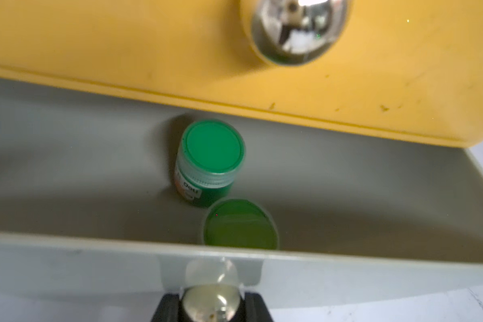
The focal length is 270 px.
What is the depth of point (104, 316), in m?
0.13
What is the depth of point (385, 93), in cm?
8.6
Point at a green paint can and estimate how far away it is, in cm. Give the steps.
Position in the image: (211, 150)
Opposite edges: (177, 151), (236, 173)
Span in the image = sqrt((236 - 177)**2 + (173 - 151)**2) = 63 px
True span ~ 2.9 cm
Depth = focal length * true span / span in the image = 270 * 2.9 / 63 = 12.4 cm
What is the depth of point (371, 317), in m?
0.16
